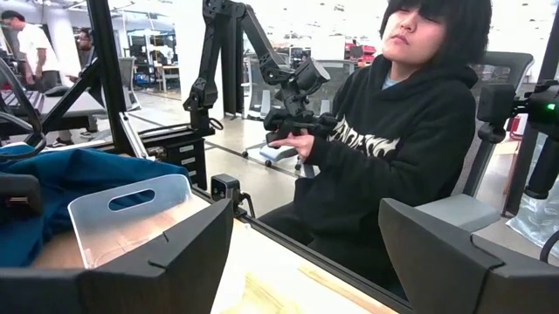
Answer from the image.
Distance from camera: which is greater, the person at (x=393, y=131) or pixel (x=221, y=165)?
pixel (x=221, y=165)

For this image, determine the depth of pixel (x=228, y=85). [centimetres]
354.9 cm

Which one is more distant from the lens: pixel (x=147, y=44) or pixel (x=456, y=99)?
pixel (x=147, y=44)

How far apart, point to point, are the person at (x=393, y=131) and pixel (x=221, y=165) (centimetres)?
273.0 cm

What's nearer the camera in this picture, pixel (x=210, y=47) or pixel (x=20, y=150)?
pixel (x=20, y=150)

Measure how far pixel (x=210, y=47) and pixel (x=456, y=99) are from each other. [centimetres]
64.3 cm

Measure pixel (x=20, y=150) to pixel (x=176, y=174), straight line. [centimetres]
27.2 cm

